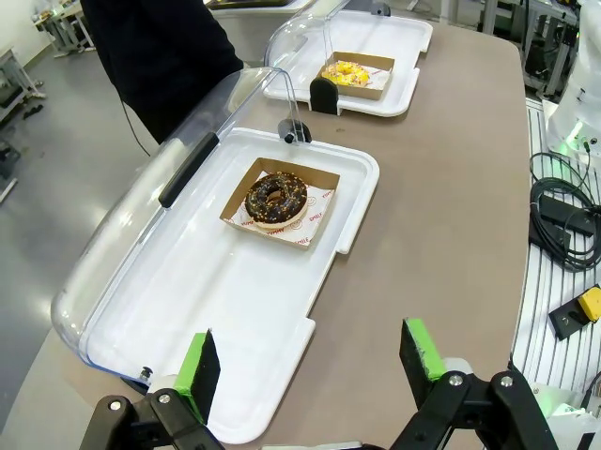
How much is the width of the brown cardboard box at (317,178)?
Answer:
14.3 cm
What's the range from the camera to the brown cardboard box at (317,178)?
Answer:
51.8 cm
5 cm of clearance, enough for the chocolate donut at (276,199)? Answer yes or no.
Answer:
no
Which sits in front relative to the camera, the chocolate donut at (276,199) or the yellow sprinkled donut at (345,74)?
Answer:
the chocolate donut
